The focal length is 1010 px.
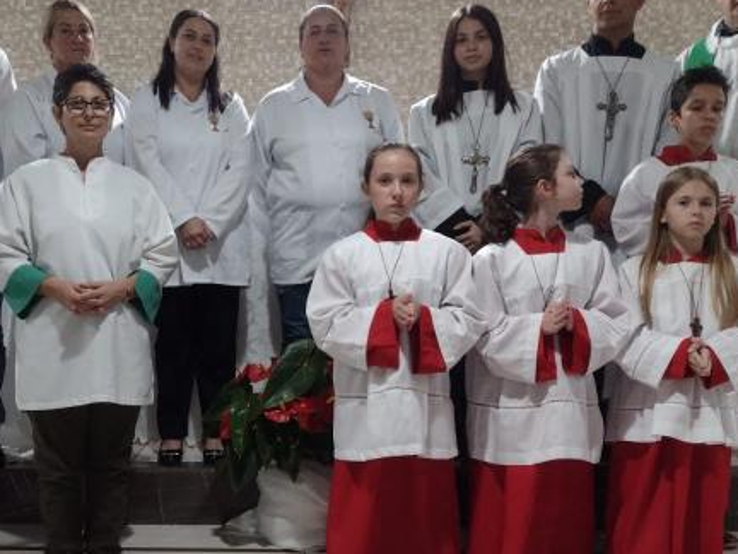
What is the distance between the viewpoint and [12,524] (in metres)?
2.97

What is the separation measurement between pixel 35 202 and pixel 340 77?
3.68 ft

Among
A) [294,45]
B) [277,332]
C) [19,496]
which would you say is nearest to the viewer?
[19,496]

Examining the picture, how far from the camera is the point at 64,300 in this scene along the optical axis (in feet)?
8.06

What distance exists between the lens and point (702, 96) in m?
2.88

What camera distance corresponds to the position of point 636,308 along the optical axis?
2.59 metres

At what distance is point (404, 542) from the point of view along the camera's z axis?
8.22 ft

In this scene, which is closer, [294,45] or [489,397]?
[489,397]

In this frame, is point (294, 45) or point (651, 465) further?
point (294, 45)

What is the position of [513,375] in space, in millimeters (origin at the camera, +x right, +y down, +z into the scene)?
(343, 238, 2481)

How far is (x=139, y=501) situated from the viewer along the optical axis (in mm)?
2997

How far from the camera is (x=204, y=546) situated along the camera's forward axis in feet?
9.12

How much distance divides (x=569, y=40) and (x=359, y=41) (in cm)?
122

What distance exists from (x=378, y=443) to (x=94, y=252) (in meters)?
0.87

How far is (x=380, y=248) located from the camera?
2.54 m

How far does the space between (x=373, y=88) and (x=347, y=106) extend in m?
0.14

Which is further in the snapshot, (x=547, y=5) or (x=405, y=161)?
(x=547, y=5)

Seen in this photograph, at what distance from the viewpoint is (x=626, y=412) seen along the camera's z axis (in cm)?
258

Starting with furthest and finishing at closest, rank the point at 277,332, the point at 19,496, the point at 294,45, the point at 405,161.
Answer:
the point at 294,45 > the point at 277,332 > the point at 19,496 > the point at 405,161

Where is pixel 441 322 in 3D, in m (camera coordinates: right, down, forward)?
(0.17, 0.11, 2.43)

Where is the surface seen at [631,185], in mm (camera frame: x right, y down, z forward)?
(719, -248, 2955)

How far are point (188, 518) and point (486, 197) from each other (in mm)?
1303

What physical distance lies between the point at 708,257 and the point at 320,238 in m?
1.11
